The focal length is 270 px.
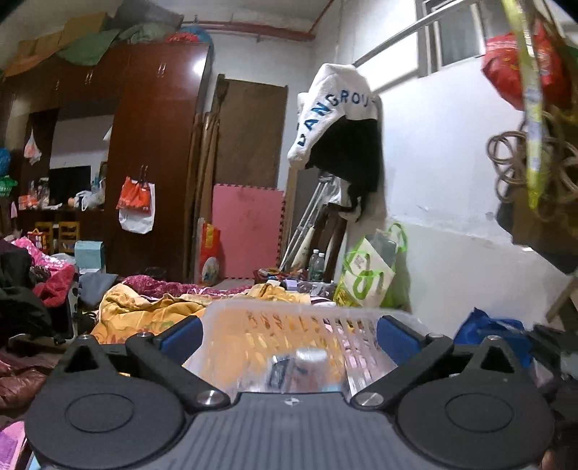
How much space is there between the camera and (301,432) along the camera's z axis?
0.170 ft

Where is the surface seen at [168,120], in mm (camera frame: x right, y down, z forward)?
(-1014, -1147, 1884)

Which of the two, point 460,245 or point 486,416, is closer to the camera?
point 486,416

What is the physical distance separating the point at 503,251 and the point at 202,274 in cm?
229.4

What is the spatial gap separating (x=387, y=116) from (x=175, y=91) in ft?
5.756

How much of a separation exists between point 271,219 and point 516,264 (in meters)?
2.363

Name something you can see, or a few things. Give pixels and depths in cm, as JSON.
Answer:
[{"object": "orange-yellow quilt", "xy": [145, 315], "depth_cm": 91.0}]

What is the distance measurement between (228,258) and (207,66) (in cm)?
195.2

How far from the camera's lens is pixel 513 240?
413 mm

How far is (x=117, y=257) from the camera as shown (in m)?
2.028

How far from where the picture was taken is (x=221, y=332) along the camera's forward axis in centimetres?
29.4

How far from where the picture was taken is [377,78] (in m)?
1.218

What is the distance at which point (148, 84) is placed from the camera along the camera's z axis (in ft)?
5.674

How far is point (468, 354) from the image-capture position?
72mm

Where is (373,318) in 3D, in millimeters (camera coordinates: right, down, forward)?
(110, 80, 338)

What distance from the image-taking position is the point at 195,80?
1835 mm

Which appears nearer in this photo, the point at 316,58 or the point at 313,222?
the point at 313,222

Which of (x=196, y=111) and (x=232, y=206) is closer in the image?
(x=196, y=111)
